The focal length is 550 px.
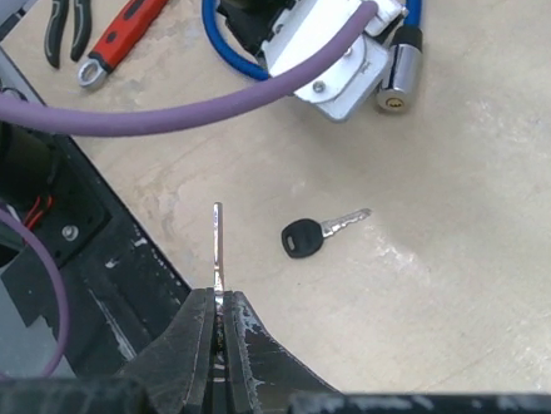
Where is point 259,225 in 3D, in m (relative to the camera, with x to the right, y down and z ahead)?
(-0.012, 0.013, 0.400)

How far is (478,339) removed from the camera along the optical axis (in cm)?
32.2

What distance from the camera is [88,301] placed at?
425mm

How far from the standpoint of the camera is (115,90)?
0.507 metres

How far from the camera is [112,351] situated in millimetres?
399

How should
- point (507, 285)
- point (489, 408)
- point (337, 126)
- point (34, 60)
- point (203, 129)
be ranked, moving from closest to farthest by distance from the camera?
point (489, 408) < point (507, 285) < point (337, 126) < point (203, 129) < point (34, 60)

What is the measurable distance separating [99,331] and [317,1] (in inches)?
11.34

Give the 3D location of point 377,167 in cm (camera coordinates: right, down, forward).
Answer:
(6.9, -2.7, 38.2)

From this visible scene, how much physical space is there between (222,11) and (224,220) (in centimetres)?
14.9

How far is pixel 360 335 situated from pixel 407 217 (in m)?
0.082

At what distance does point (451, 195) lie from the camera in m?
0.357

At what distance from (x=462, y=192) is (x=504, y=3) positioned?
0.467 ft

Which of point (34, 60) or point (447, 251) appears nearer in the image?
point (447, 251)

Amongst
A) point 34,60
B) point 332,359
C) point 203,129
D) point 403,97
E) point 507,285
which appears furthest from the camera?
point 34,60

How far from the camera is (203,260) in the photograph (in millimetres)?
407

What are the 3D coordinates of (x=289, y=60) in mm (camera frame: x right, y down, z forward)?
(6, -72, 271)

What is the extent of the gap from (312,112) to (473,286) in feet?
0.561

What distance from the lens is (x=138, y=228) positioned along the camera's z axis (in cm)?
44.0

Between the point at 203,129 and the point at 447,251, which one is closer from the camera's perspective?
the point at 447,251

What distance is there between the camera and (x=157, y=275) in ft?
1.360

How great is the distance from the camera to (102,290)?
427 mm

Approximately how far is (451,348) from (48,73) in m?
0.470

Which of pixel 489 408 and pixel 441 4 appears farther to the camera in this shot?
pixel 441 4
